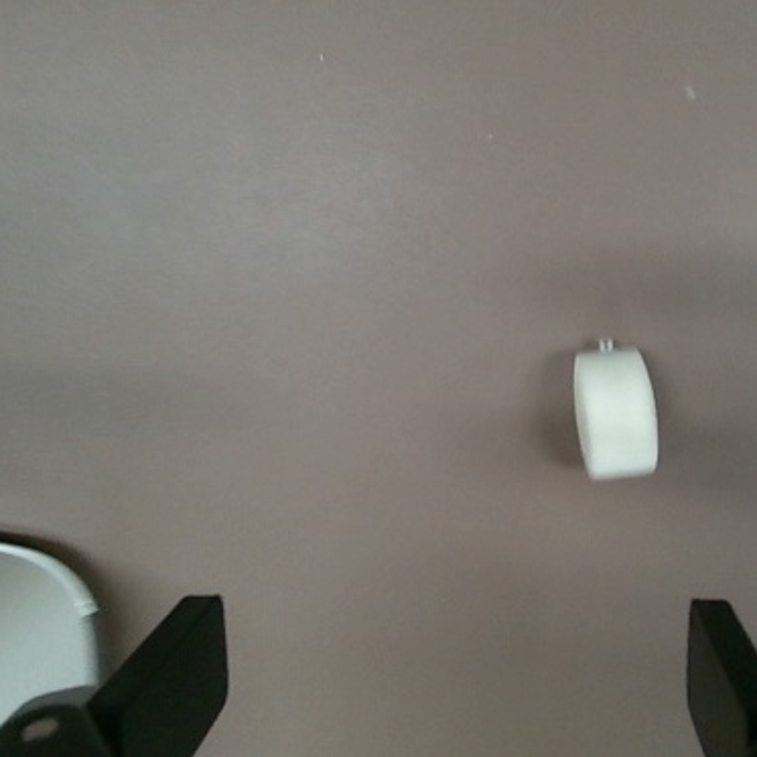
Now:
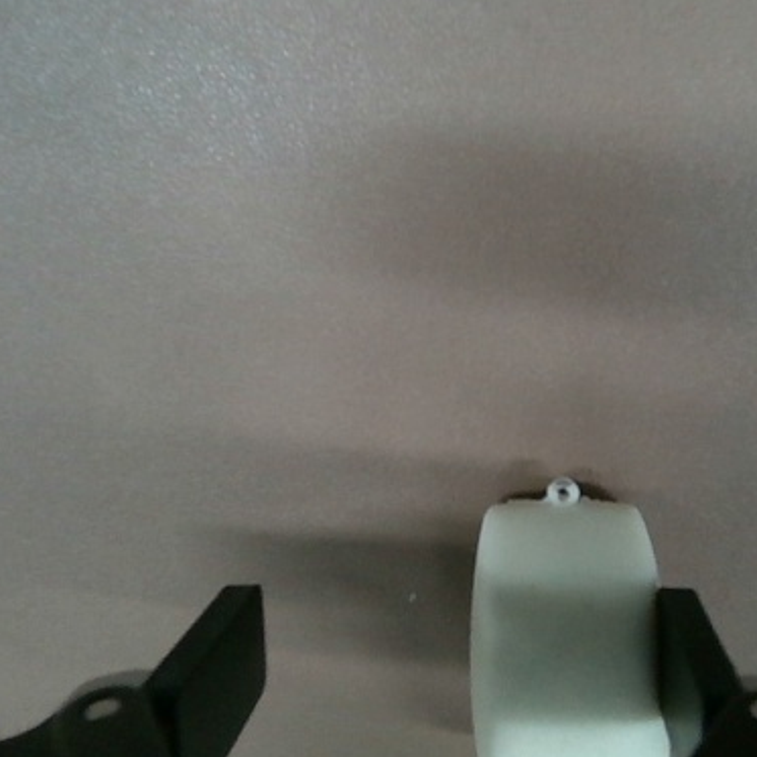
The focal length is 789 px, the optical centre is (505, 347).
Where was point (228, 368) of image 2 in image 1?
[466, 307]
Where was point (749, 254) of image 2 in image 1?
[664, 241]
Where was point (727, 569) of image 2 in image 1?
[674, 373]
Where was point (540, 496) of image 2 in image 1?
[597, 347]
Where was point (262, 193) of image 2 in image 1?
[476, 237]
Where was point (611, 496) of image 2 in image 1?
[622, 345]
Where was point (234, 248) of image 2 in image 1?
[466, 259]
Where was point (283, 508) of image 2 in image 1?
[490, 363]
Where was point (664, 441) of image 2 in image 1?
[641, 320]
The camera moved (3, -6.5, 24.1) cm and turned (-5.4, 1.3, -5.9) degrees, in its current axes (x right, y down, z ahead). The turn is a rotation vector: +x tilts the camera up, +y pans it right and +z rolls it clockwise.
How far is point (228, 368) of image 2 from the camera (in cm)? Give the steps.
In image 1: (466, 307)
Lens distortion: small
Without the rotation = (466, 307) rotated by (5.4, -1.3, 5.9) degrees = (456, 227)
Disparity in x = 456 - 228 = 228 px
Pixels from centre = 456 - 505 = -49 px
Depth = (focal length * move right - pixels from centre * move ahead) / disparity = (789 * 3 - (-49) * 24.1) / 228 = (2367 - (-1180.9)) / 228 = 3547.9 / 228 = 15.6 cm
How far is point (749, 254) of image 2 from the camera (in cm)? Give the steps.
In image 1: (664, 241)
Lens distortion: small
Without the rotation = (664, 241) rotated by (5.4, -1.3, 5.9) degrees = (662, 181)
Disparity in x = 662 - 749 = -87 px
Pixels from centre = 662 - 505 = 157 px
Depth = (focal length * move right - pixels from centre * move ahead) / disparity = (789 * 3 - 157 * 24.1) / (-87) = (2367 - 3783.7) / (-87) = -1416.7 / (-87) = 16.3 cm
